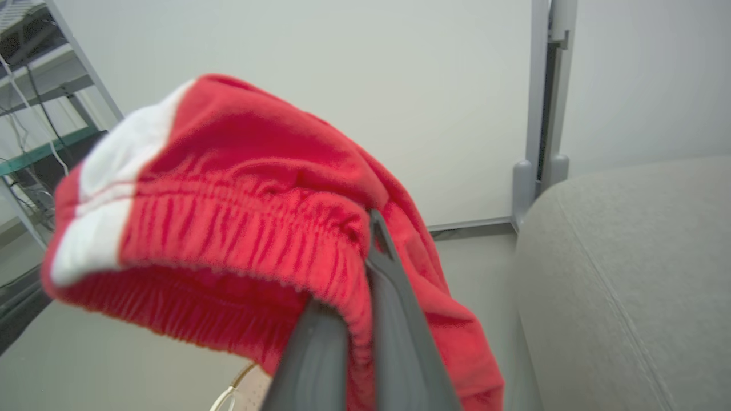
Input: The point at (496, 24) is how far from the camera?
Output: 50.6 cm
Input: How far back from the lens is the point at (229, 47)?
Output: 57.9 cm
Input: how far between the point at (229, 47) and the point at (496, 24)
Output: 53.4 cm
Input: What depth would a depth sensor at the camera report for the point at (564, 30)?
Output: 49.6 cm
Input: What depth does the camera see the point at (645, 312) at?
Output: 22.3 cm
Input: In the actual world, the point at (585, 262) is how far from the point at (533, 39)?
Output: 44.1 cm
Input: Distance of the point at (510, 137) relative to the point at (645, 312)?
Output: 47.7 cm
